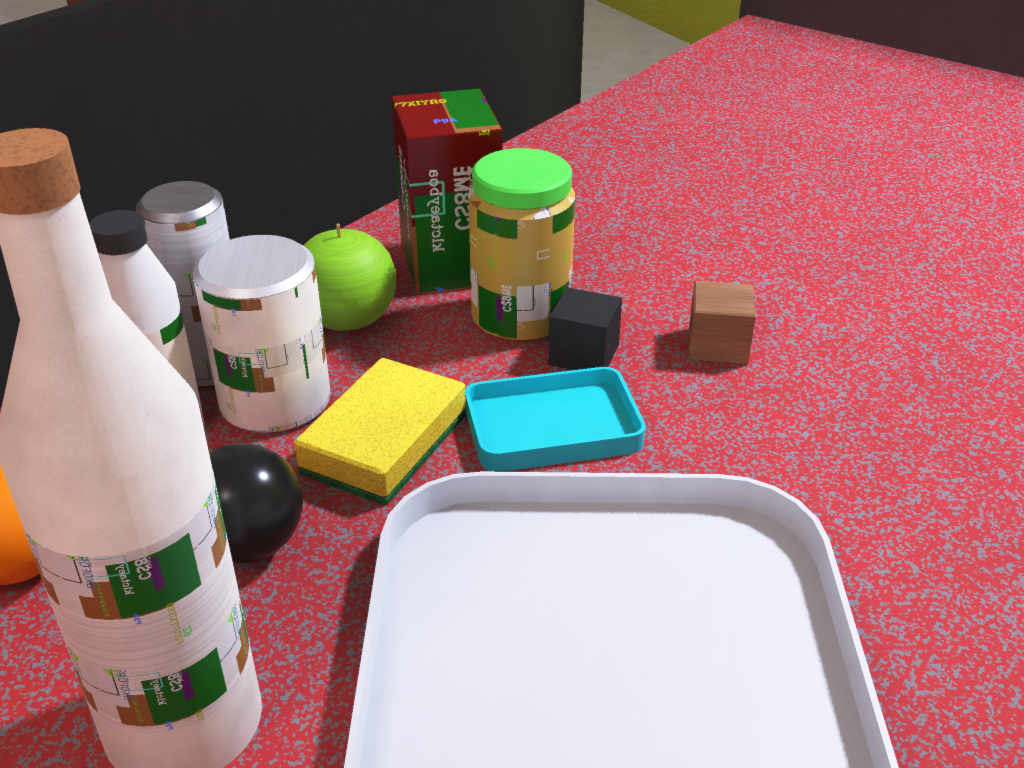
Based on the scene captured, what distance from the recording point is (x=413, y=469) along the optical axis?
0.682m

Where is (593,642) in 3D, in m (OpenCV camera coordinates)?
(0.043, 0.135, 0.575)

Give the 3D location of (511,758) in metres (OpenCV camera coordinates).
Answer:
(0.000, 0.176, 0.520)

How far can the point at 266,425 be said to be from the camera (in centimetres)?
70.9

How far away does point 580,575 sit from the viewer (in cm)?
61.4

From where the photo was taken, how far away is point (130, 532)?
0.419 meters

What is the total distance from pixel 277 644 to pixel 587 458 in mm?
226

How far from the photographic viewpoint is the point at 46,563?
1.420 ft

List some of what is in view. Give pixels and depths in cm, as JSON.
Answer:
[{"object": "ball", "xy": [256, 499], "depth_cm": 58.7}, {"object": "tray", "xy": [553, 419], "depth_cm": 72.5}]

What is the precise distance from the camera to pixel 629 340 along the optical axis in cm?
80.5

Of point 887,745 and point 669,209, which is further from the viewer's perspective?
point 669,209

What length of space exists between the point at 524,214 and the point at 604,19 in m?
3.605

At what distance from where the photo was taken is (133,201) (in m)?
1.081

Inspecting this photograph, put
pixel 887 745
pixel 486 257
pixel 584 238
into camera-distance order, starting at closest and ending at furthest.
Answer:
pixel 887 745 < pixel 486 257 < pixel 584 238

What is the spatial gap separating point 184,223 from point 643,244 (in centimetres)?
39.3

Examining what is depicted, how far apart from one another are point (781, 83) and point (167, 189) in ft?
2.443

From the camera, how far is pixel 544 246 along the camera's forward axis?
29.63 inches

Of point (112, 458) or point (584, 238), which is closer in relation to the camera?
point (112, 458)
